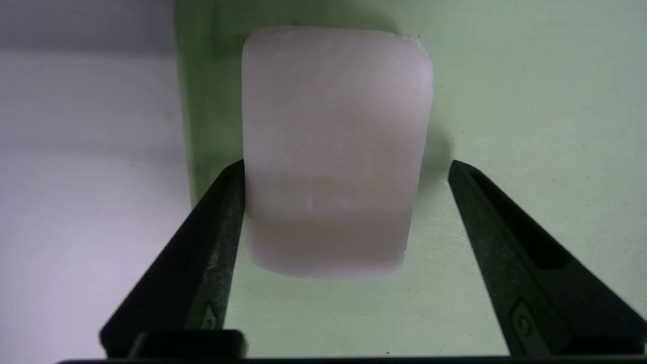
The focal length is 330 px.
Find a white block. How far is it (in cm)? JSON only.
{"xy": [337, 81], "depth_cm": 9.6}
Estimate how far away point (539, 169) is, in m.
0.13
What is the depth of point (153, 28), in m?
0.12
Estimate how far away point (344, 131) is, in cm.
10.2
